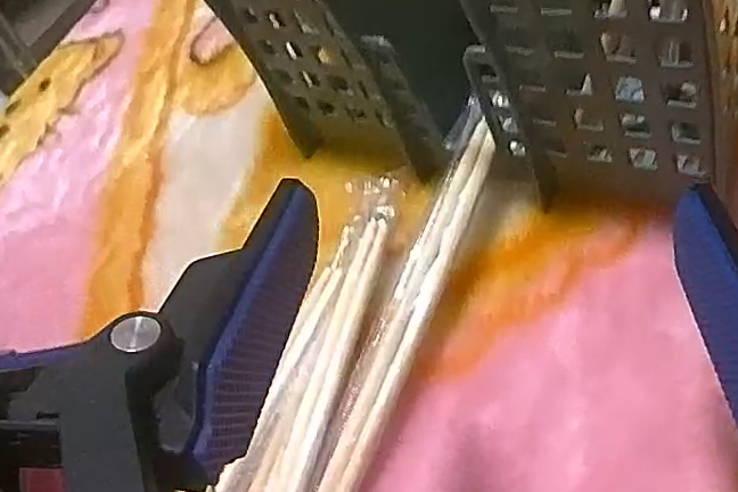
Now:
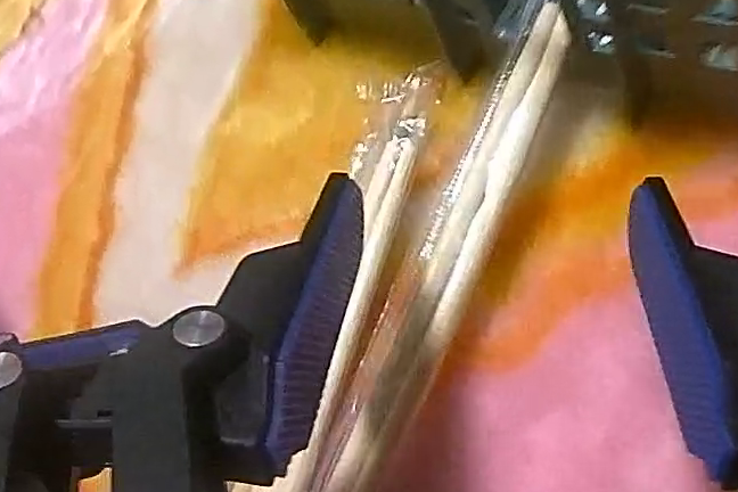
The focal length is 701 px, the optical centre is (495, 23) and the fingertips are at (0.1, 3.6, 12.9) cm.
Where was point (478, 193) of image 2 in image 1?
[432, 256]
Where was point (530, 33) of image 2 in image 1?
[468, 144]
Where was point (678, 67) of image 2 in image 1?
[571, 163]
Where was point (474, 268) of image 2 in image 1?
[431, 310]
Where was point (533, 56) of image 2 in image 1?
[470, 159]
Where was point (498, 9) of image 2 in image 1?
[446, 128]
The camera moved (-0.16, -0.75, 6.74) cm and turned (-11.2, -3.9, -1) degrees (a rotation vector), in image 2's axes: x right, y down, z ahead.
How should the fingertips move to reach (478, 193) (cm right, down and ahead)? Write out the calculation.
In image 1: (432, 256)
Lens distortion: too large to triangulate
Depth ≈ 14.0 cm
Right of the camera = (x - centre x) × depth / focal length = (478 - 495) × 14.0 / 701 = -0.3 cm
Down from the camera = (y - centre y) × depth / focal length = (193 - 23) × 14.0 / 701 = 3.4 cm
From the fingertips = (right, down, depth) - fingertips = (-0.3, 3.4, 14.0) - (0.1, 3.6, 12.9) = (-0.4, -0.2, 1.1) cm
Between the fingers? maybe
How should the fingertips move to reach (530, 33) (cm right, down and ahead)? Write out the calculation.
In image 1: (468, 144)
Lens distortion: small
Without the rotation = (468, 144) rotated by (11.2, 3.9, 1) degrees = (515, 6)
Parallax in y = 6 - 33 = -27 px
Pixels from centre = 6 - 23 = -17 px
Depth = (focal length × move down - pixels from centre × move ahead) / parallax = (701 × (-0.75) - (-17) × 6.74) / (-27) = (-525.75 - (-114.58)) / (-27) = -411.17 / (-27) = 15.2 cm
Right of the camera = (x - centre x) × depth / focal length = (530 - 495) × 15.2 / 701 = 0.8 cm
Down from the camera = (y - centre y) × depth / focal length = (33 - 23) × 15.2 / 701 = 0.2 cm
From the fingertips = (right, down, depth) - fingertips = (0.8, 0.2, 15.2) - (0.1, 3.6, 12.9) = (0.7, -3.4, 2.3) cm
Between the fingers? no
